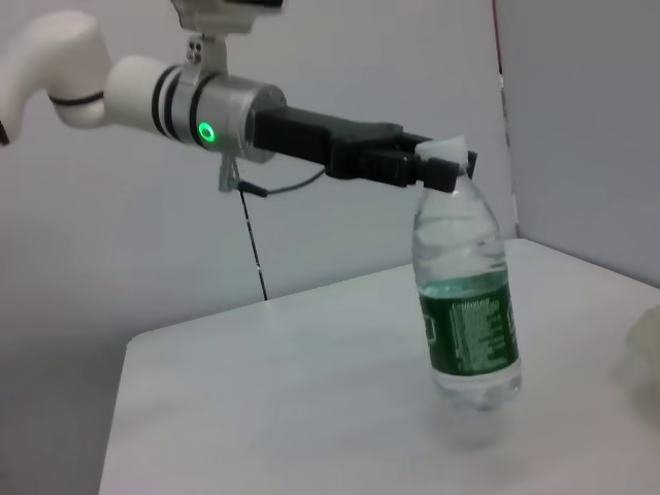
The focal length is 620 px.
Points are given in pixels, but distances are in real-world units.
distance between pixel (394,306) and pixel (308,209): 19.3 centimeters
pixel (41,53) depth estimate: 42.0 centimeters
distance camera to pixel (394,306): 78.5 centimeters
